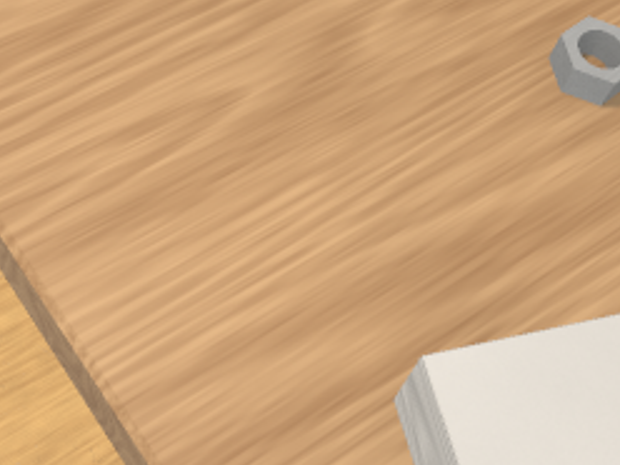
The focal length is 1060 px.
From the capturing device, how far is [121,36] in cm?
26.6

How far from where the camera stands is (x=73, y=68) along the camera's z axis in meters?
0.259

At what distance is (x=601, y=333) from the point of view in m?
0.216

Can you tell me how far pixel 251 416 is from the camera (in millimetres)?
224

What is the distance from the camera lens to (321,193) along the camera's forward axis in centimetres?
25.3

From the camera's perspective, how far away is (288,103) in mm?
264

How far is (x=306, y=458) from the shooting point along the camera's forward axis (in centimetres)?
22.2

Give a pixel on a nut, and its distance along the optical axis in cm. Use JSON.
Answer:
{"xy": [601, 48], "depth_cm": 28.3}
